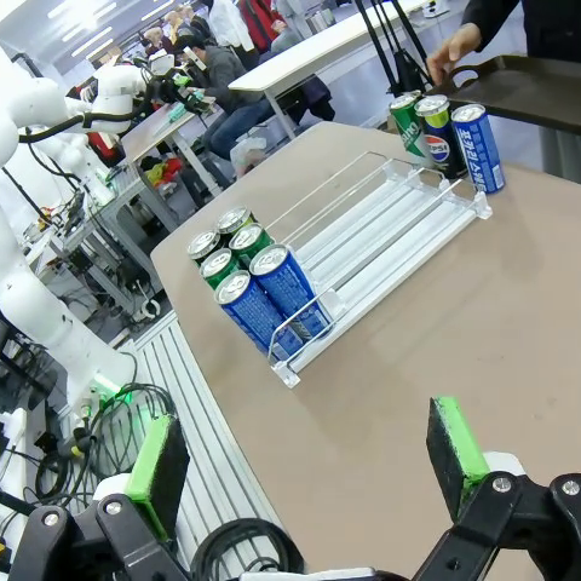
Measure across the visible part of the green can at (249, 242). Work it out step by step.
Real size ≈ 4.7 cm
Opposite edges: (236, 255), (263, 230)
Size in pixels = √((263 − 236)² + (255 − 230)²) = 37 px
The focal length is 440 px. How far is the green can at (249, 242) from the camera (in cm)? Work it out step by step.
Distance from the camera = focal length × real size ÷ size in pixels = 440 × 4.7 ÷ 37 = 55.9 cm
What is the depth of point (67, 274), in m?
2.949
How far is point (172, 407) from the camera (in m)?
0.855
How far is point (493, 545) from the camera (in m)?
0.077
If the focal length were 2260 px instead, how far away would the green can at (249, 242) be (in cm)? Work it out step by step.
Distance from the camera = focal length × real size ÷ size in pixels = 2260 × 4.7 ÷ 37 = 287.1 cm
